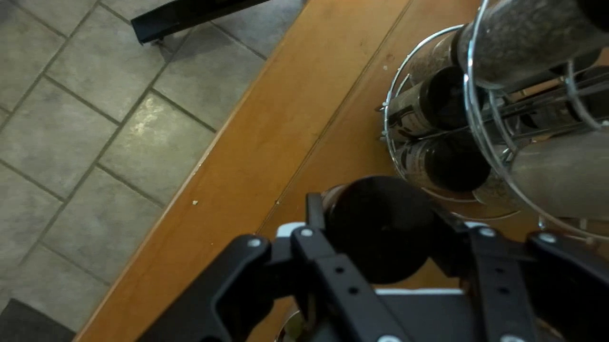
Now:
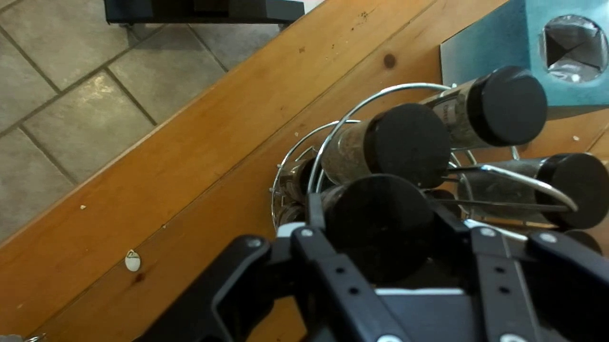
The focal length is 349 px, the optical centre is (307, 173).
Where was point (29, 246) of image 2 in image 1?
[159, 253]
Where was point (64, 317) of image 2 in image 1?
hidden
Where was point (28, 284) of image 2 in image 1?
[169, 290]
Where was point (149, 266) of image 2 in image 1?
hidden
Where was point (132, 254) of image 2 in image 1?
hidden
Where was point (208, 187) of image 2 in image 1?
[309, 150]
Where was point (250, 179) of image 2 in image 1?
[349, 130]
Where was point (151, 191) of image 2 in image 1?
[254, 169]
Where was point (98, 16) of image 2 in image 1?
[130, 42]
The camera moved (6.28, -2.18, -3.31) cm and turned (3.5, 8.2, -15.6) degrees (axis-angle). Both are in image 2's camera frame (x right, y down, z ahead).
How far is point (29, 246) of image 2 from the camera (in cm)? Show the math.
Same point in image 1: (159, 253)
Lens distortion: small
Corrected for the turn = (159, 253) rotated by (-3.5, -8.2, 15.6) degrees = (73, 229)
Disparity in x = 73 − 29 = 44 px
Pixels from centre = 73 − 307 = -234 px
Depth = (focal length × move right − pixels from centre × move ahead) ÷ disparity = (349 × 6.28 − (-234) × (-3.31)) ÷ 44 = (2191.72 − 774.54) ÷ 44 = 1417.18 ÷ 44 = 32.2 cm
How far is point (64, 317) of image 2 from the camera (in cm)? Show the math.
Same point in image 1: hidden, so can't triangulate
Depth ≈ 33.3 cm
